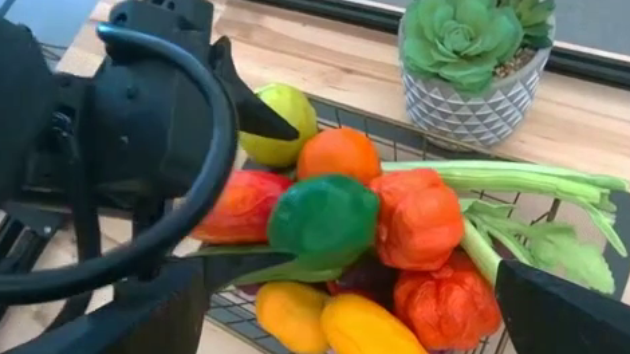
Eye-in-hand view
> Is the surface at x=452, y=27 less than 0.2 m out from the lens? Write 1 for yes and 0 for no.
0
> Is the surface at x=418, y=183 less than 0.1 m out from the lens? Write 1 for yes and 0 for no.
0
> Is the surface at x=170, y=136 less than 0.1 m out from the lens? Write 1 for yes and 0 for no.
0
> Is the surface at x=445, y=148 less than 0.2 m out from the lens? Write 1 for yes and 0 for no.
0
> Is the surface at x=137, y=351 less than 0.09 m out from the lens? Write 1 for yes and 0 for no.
1
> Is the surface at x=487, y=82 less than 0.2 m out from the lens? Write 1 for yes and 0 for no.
0
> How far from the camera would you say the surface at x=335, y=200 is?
about 0.280 m
